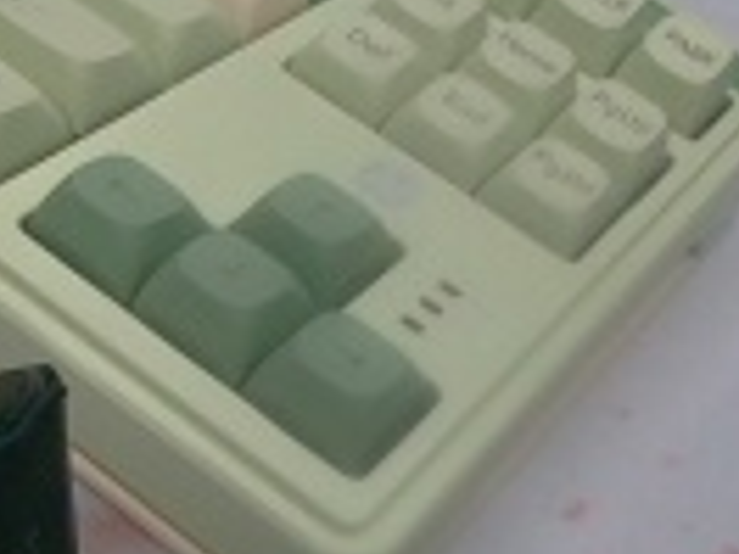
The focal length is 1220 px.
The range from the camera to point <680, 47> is 9in.
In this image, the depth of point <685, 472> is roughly 8in.
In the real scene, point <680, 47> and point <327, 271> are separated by 4in, point to point.
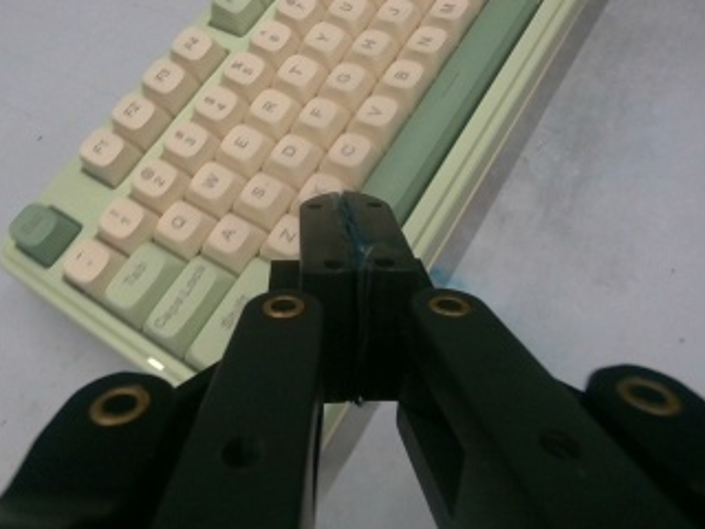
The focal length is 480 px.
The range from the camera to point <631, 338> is 6in.
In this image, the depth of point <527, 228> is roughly 7in.
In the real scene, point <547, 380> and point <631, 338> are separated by 5in, point to point.
